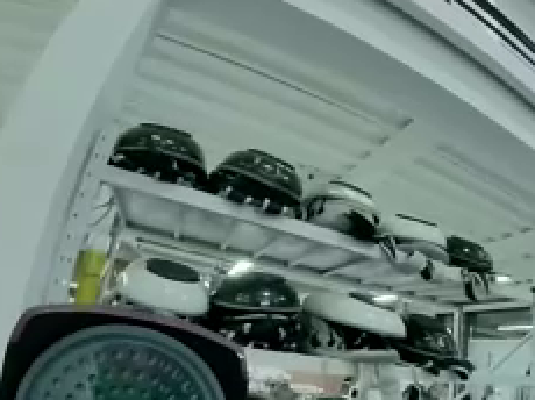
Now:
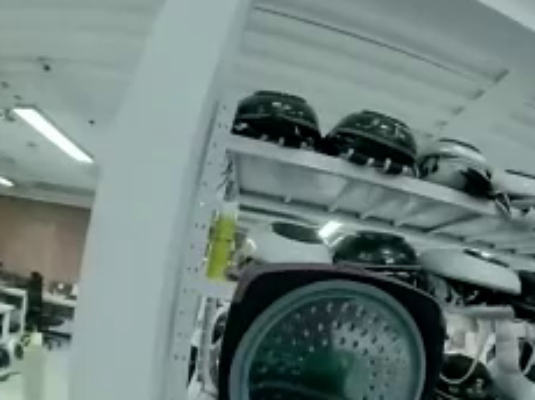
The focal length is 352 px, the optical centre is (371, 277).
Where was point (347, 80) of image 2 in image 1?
[252, 117]
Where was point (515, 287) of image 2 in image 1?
[399, 330]
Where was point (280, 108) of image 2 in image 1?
[160, 141]
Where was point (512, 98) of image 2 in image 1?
[417, 145]
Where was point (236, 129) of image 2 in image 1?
[112, 160]
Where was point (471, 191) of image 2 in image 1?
[356, 234]
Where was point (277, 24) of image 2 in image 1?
[189, 56]
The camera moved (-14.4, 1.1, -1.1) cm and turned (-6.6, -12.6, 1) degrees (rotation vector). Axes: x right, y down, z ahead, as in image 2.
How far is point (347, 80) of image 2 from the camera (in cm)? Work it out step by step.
Same point in image 1: (252, 117)
Lens distortion: too large to triangulate
Depth ≈ 221.8 cm
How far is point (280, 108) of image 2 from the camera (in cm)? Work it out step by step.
Same point in image 1: (160, 141)
Lens distortion: too large to triangulate
Depth ≈ 97.1 cm
